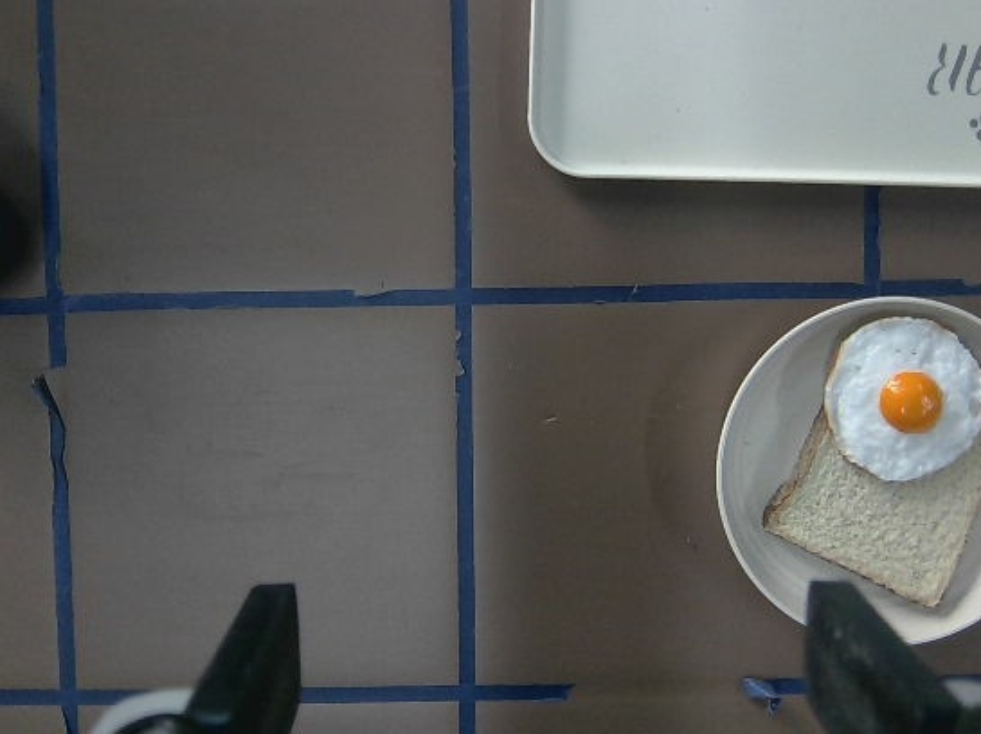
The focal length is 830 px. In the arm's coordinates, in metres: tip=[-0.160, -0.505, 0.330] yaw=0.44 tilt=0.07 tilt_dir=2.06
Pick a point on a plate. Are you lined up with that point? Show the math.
Plate: pixel (776, 402)
Where the gripper would land: (503, 382)
Offset right in the image ≈ 0.160 m
Offset up in the image ≈ -0.012 m
Image right, in the arm's axes = (cos(yaw), sin(yaw)) = (cos(0.44), sin(0.44)) = (0.905, 0.426)
Image up, in the arm's axes = (-sin(yaw), cos(yaw)) = (-0.426, 0.905)
Move = offset right × image right + offset up × image up = 0.160 × (0.905, 0.426) + (-0.012) × (-0.426, 0.905) = (0.150, 0.057) m
Goal = tip + move = (-0.160, -0.505) + (0.150, 0.057) = (-0.010, -0.448) m
Length of the move = √(0.150² + 0.057²) = 0.160 m
Lined up (within 0.02 m)? 0.160 ≥ 0.02, so no
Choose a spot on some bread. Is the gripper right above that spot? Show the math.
Bread: pixel (897, 535)
Where the gripper would land: (503, 382)
Offset right in the image ≈ 0.225 m
Offset up in the image ≈ -0.088 m
Image right, in the arm's axes = (cos(yaw), sin(yaw)) = (cos(0.44), sin(0.44)) = (0.905, 0.426)
Image up, in the arm's axes = (-sin(yaw), cos(yaw)) = (-0.426, 0.905)
Move = offset right × image right + offset up × image up = 0.225 × (0.905, 0.426) + (-0.088) × (-0.426, 0.905) = (0.241, 0.016) m
Goal = tip + move = (-0.160, -0.505) + (0.241, 0.016) = (0.081, -0.489) m
Length of the move = √(0.241² + 0.016²) = 0.242 m
Lined up (within 0.02 m)? 0.242 ≥ 0.02, so no
